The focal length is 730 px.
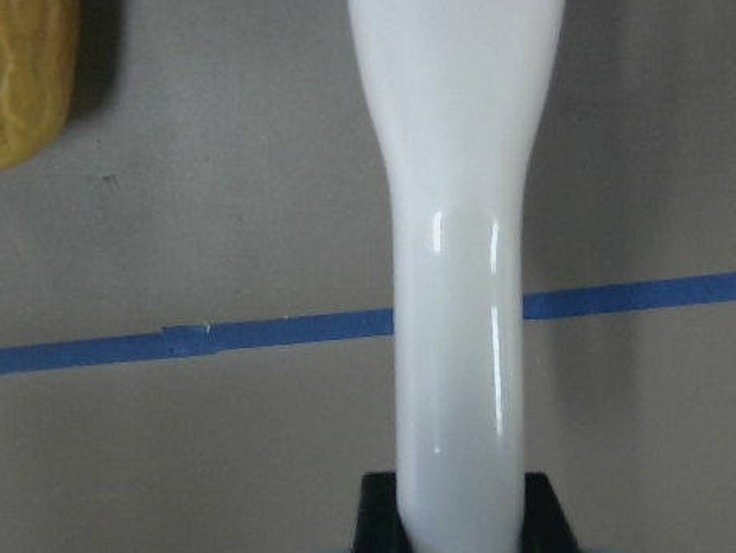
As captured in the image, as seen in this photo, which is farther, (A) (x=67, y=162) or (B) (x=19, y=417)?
(B) (x=19, y=417)

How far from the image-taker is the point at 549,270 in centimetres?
23.4

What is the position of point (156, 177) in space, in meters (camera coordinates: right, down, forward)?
(-0.066, -0.031, 0.231)

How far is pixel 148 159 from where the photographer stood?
0.229 metres

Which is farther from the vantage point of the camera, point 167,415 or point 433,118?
point 167,415

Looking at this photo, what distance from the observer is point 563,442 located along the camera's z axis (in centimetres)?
25.9

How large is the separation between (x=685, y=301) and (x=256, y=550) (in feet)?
0.597

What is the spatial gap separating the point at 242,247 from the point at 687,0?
5.98 inches

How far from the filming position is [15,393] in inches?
10.46

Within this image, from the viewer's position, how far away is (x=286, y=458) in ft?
0.883

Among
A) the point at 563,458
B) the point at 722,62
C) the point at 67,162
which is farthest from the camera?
the point at 563,458

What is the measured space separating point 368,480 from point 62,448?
162 millimetres

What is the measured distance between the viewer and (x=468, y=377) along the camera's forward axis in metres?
0.127

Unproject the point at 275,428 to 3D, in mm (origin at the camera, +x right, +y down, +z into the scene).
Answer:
(-32, 54, 265)

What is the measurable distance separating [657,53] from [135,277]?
0.176 meters

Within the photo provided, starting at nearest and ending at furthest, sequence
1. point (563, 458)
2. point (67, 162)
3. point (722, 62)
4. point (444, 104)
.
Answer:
1. point (444, 104)
2. point (722, 62)
3. point (67, 162)
4. point (563, 458)

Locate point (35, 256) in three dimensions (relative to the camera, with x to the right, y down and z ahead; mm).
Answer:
(-108, -7, 245)

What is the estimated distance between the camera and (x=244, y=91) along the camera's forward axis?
0.219 metres

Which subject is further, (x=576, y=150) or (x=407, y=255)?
(x=576, y=150)

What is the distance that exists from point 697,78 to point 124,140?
172mm

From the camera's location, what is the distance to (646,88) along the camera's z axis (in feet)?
0.689

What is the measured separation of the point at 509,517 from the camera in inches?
5.20

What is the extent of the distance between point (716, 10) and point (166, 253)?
0.596ft
